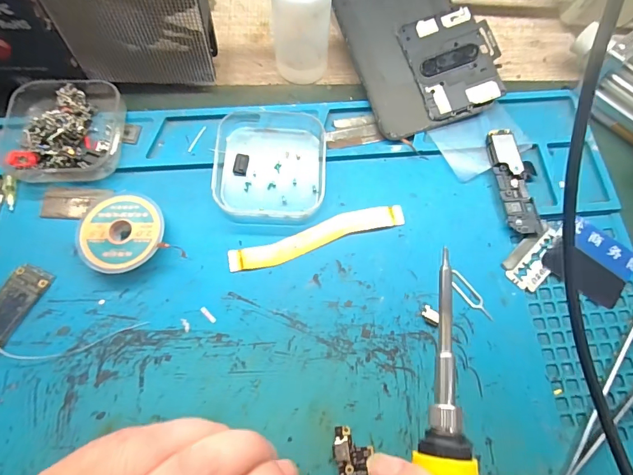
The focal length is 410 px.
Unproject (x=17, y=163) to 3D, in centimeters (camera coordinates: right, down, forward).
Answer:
(-17.1, -4.2, 23.6)

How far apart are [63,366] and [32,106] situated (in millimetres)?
156

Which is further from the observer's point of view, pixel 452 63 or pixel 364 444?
pixel 452 63

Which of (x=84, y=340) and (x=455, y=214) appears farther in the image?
(x=455, y=214)

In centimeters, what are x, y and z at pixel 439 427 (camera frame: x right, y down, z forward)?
(4.7, 7.2, 15.7)

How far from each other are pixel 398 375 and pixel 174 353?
0.115m

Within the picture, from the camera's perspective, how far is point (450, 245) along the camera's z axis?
233mm

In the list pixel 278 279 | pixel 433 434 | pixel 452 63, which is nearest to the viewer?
pixel 433 434

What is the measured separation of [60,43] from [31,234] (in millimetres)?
108

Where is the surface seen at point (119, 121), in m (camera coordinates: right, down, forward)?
(-0.119, -0.070, 0.249)

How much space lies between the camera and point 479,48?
0.261 m

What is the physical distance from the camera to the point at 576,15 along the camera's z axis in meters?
0.287

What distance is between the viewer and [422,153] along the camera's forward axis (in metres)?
0.254

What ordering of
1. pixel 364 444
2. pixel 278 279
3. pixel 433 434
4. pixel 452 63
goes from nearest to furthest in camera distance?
1. pixel 433 434
2. pixel 364 444
3. pixel 278 279
4. pixel 452 63

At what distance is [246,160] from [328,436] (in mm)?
157

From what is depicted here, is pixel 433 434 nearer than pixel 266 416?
Yes

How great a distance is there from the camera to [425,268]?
0.753 ft

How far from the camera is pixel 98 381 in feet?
0.672

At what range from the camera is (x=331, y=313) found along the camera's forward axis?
221 millimetres

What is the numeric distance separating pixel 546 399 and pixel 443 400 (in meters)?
0.083

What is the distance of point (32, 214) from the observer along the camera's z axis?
0.236m

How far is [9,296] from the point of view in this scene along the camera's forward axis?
0.705 feet

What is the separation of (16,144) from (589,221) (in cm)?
34.1
